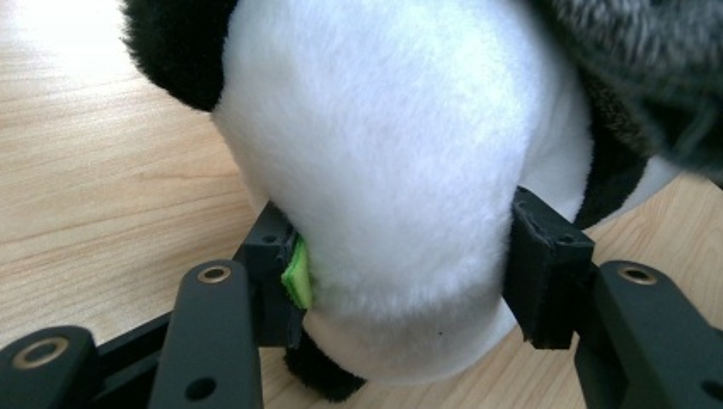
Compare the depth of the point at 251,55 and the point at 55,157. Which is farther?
the point at 55,157
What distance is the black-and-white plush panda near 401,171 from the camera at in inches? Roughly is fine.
3 in
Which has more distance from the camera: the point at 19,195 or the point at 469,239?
the point at 19,195
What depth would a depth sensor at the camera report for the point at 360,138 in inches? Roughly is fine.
3 in
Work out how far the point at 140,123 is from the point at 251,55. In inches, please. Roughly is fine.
4 in
